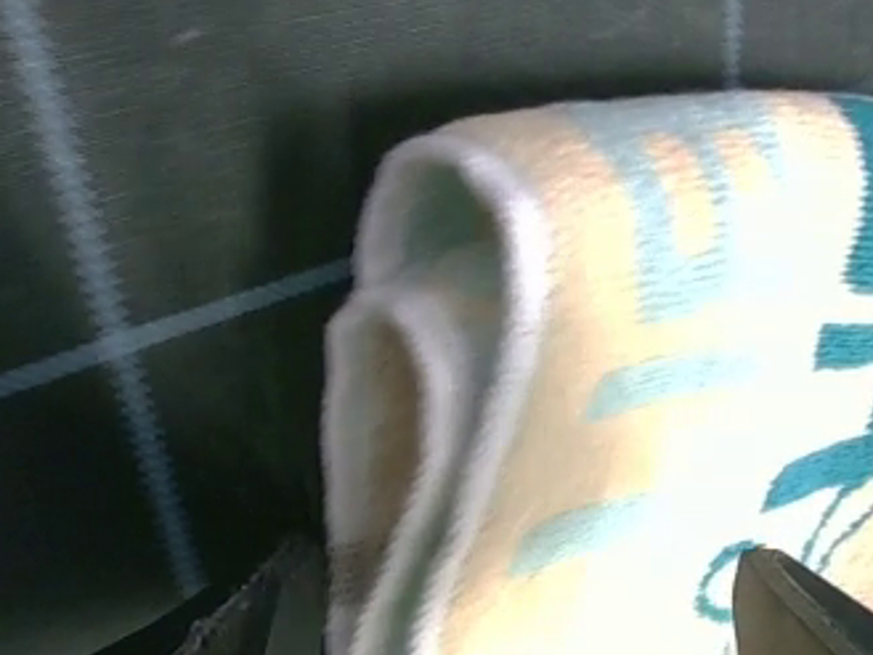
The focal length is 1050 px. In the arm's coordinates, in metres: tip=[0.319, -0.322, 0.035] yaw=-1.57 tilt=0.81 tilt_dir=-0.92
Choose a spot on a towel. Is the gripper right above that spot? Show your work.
Towel: at (646, 338)
Spot straight below the gripper: (523, 557)
Error right in the picture: about 0.019 m
Error up in the picture: about 0.029 m
Picture right, in the arm's axes = (cos(yaw), sin(yaw)) = (cos(-1.57), sin(-1.57)) = (0.001, -1.000)
Picture up, in the arm's axes = (-sin(yaw), cos(yaw)) = (1.000, 0.001)
Move = error right * picture right + error up * picture up = 0.019 * (0.001, -1.000) + 0.029 * (1.000, 0.001) = (0.029, -0.019) m
Target = tip + move = (0.319, -0.322) + (0.029, -0.019) = (0.348, -0.341) m
Distance to move = sqrt(0.029^2 + (-0.019)^2) = 0.035 m
Lined up (within 0.02 m)? 0.035 >= 0.02, so no
